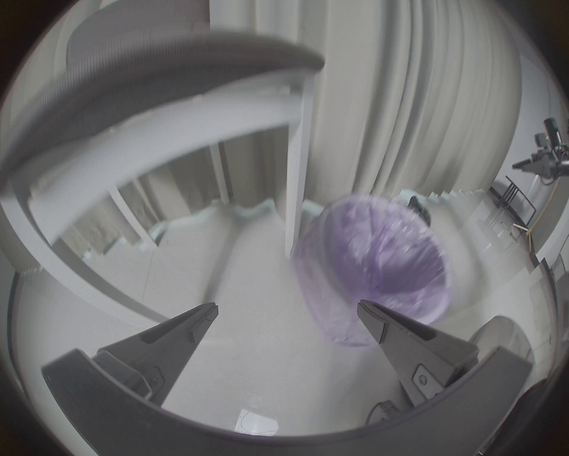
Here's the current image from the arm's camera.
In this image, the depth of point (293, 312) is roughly 0.346 m.
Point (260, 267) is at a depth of 0.427 m.
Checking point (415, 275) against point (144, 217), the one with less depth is point (415, 275).
